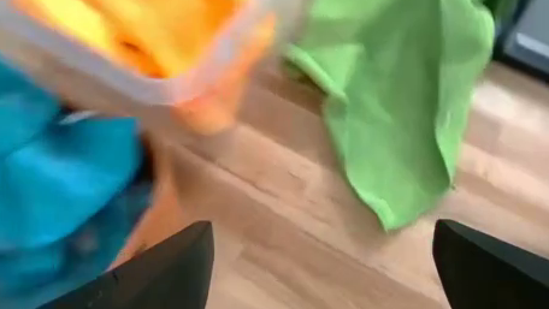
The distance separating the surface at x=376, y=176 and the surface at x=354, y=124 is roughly 5 centimetres.
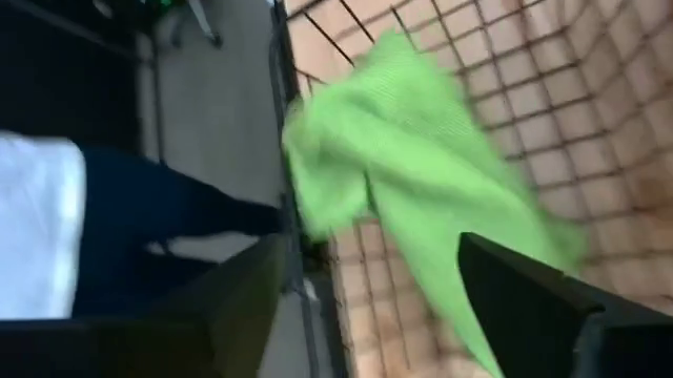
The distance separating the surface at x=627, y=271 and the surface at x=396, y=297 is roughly 16 centimetres.
